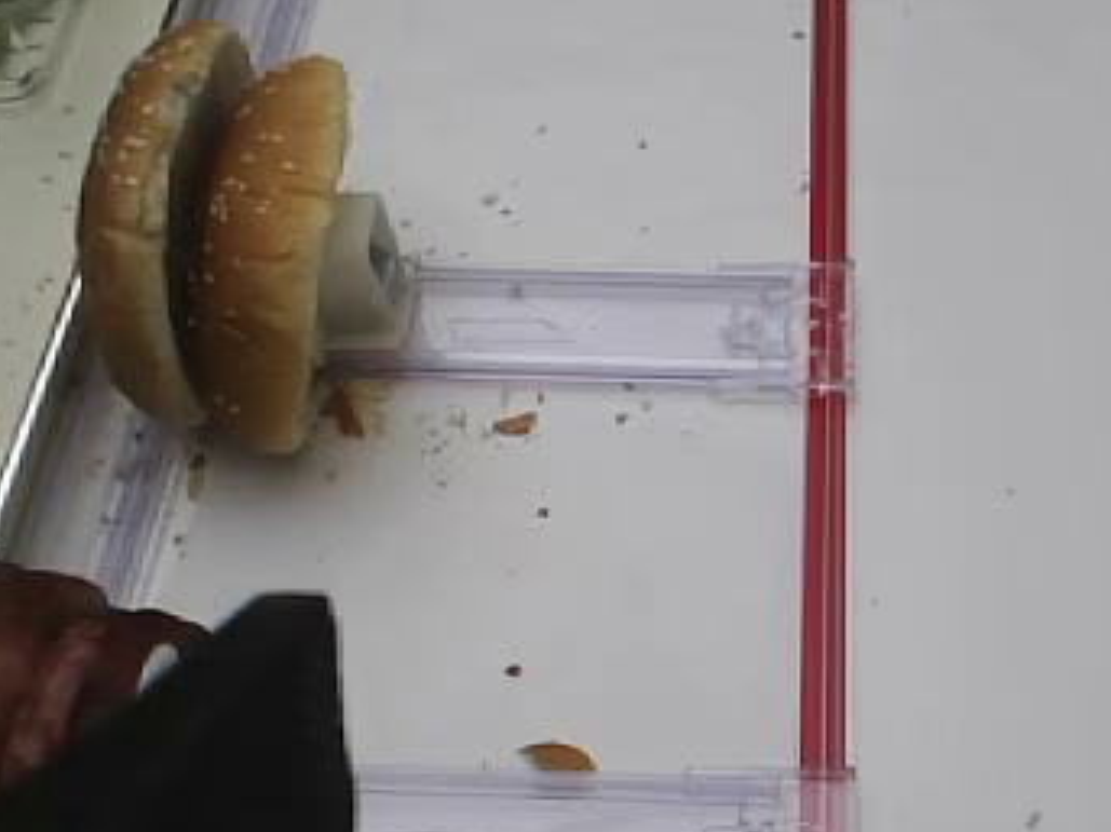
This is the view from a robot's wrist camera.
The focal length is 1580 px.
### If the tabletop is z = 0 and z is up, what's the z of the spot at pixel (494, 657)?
0 millimeters

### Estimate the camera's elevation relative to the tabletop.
337 millimeters

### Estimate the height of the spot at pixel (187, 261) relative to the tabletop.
68 millimeters

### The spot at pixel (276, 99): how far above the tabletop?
78 millimeters

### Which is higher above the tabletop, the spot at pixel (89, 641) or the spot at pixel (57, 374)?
The spot at pixel (89, 641)

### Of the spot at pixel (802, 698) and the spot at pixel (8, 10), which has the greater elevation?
The spot at pixel (8, 10)

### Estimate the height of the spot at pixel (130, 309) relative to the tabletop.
68 millimeters

